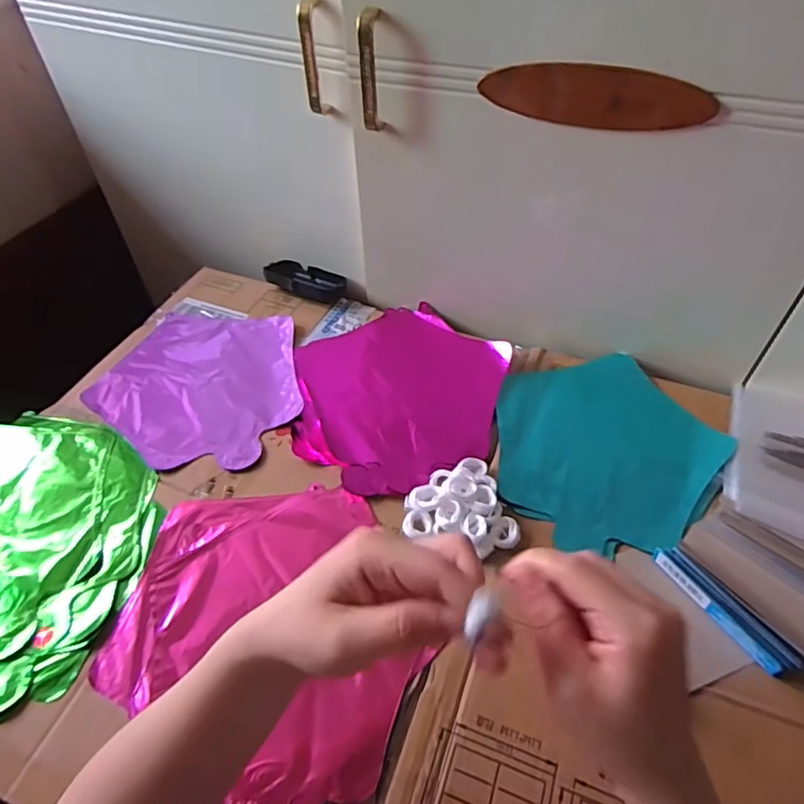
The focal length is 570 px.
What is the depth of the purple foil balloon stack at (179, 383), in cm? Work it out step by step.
Endpoints: (80, 396), (301, 396)
True size: about 24.7 cm
Size in pixels = 301 - 80 = 221 px
Depth = focal length * true size / size in pixels = 570 * 24.7 / 221 = 63.7 cm
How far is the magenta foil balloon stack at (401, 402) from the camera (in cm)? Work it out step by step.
Endpoints: (294, 366), (509, 366)
True size: about 23.6 cm
Size in pixels = 509 - 294 = 215 px
Depth = focal length * true size / size in pixels = 570 * 23.6 / 215 = 62.6 cm
